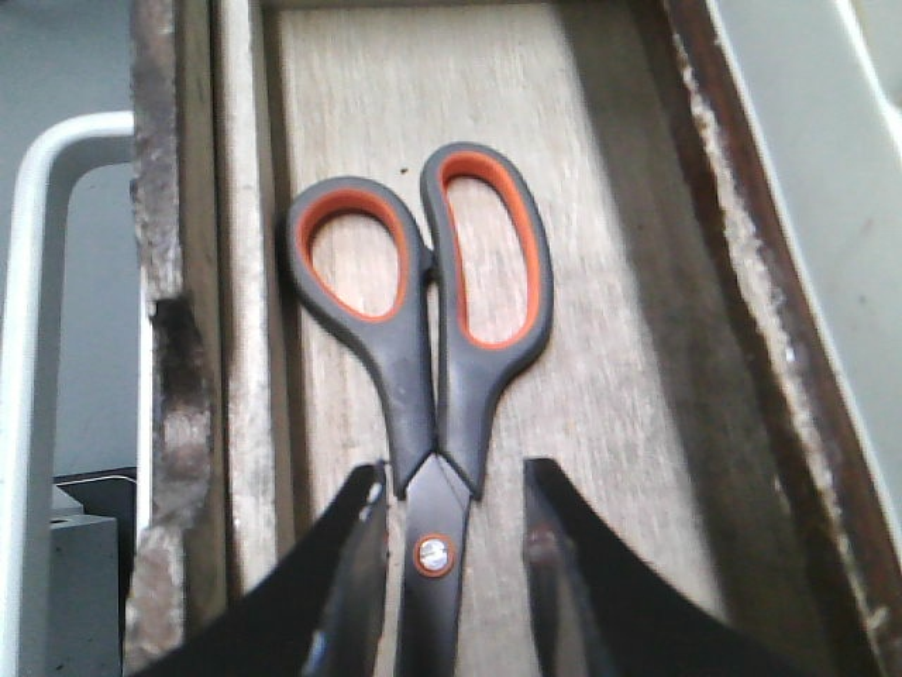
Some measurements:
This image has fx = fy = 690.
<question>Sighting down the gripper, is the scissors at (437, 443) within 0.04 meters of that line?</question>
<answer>yes</answer>
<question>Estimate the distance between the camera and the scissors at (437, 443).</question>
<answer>about 0.187 meters</answer>
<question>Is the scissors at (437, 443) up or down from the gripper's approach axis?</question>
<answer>down</answer>
